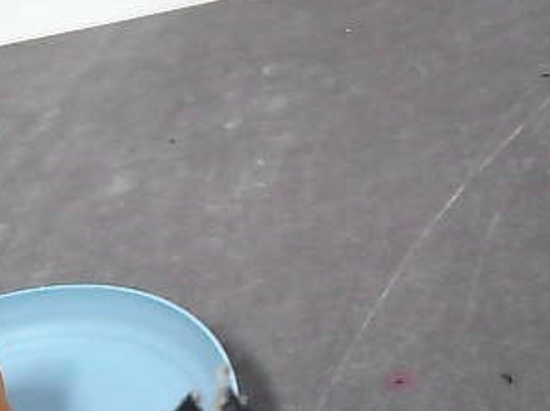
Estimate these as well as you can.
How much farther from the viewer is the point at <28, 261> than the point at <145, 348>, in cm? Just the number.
9.8
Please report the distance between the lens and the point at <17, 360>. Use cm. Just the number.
35.4
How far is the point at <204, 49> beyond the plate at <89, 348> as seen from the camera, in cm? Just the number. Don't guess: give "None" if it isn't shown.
31.7
